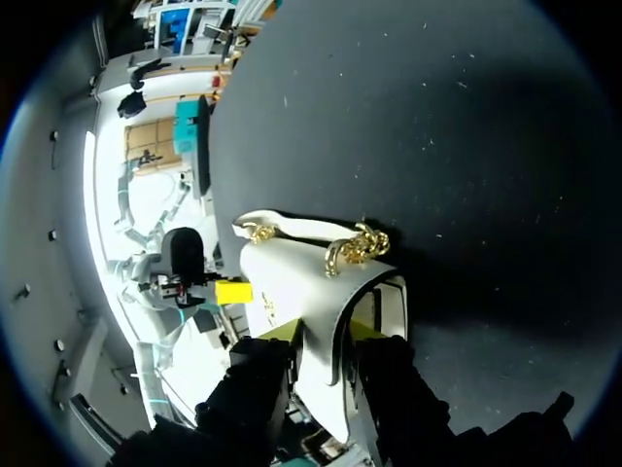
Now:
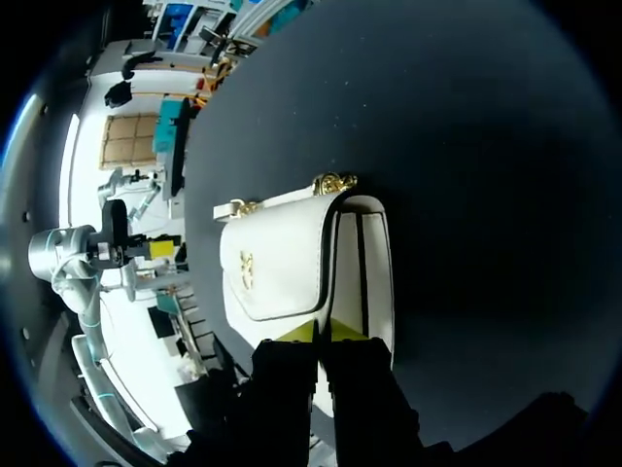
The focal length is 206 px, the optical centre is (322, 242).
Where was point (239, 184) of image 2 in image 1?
[271, 181]
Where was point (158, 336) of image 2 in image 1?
[201, 331]
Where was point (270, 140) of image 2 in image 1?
[308, 117]
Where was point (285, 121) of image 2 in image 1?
[327, 87]
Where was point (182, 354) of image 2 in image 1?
[225, 346]
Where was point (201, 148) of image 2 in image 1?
[222, 142]
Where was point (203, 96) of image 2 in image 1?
[219, 92]
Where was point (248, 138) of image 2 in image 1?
[275, 120]
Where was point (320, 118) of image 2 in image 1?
[389, 75]
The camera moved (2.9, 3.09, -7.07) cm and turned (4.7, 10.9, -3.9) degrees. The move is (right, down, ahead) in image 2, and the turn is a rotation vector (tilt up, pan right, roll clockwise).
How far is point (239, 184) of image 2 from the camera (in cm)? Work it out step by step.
Match in image 1: (271, 181)
Lens distortion: too large to triangulate
Depth by eye ≈ 28.8 cm
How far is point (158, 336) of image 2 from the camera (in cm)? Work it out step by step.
Match in image 1: (201, 331)
Lens distortion: too large to triangulate
Depth by eye ≈ 223.3 cm
